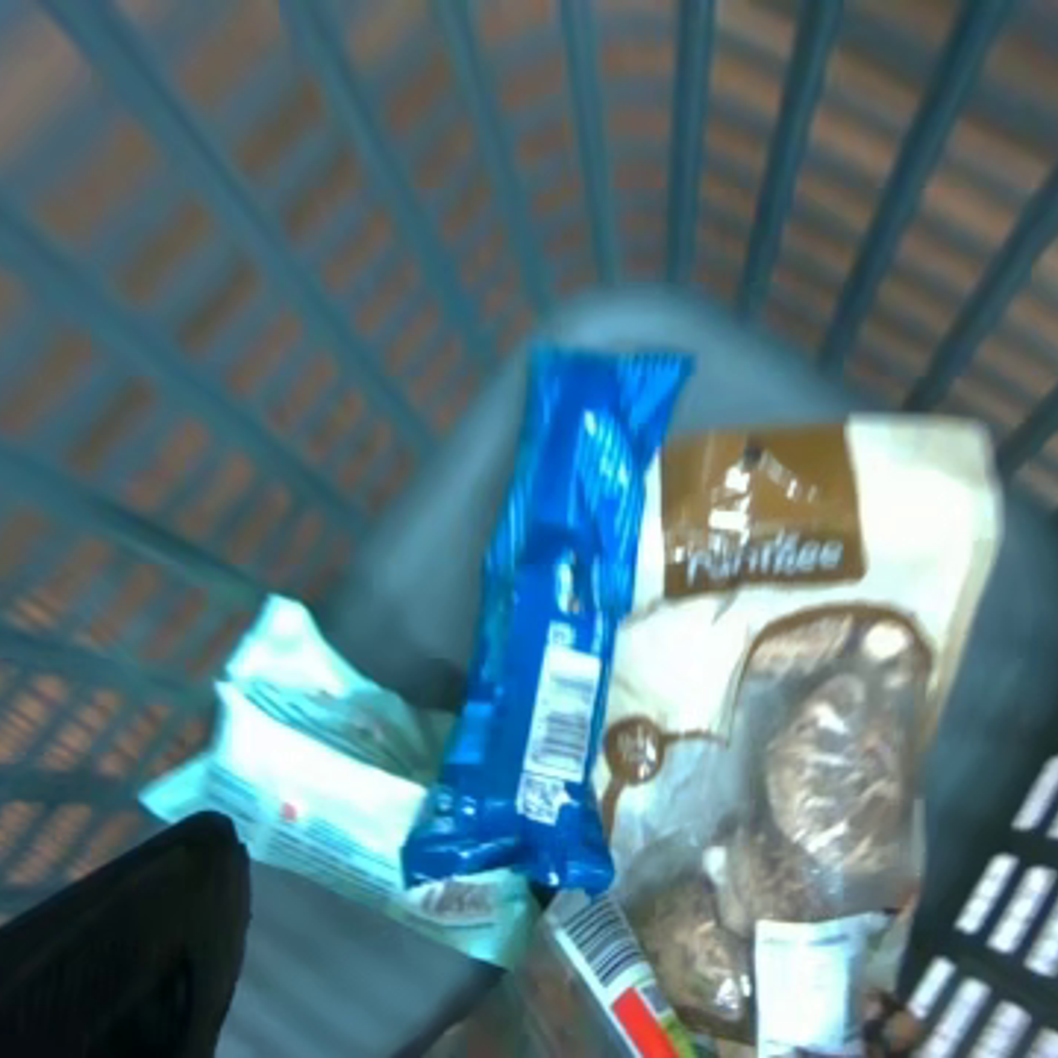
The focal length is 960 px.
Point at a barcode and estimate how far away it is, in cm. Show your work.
Location: (601, 930)
Endpoints: (583, 908), (626, 971)
Size in pixels = √((626 - 583)² + (971 - 908)²) = 76 px
Real size ≈ 2.2 cm
Distance from the camera = focal length × real size / size in pixels = 960 × 2.2 / 76 = 27.8 cm
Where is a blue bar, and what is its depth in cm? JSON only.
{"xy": [980, 321], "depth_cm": 27.5}
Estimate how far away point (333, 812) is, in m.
0.28
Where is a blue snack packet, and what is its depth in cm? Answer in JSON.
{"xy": [509, 818], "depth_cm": 26.0}
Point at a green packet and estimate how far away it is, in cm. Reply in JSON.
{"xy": [318, 762], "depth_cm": 28.2}
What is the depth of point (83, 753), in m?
0.27
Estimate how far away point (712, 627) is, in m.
0.31
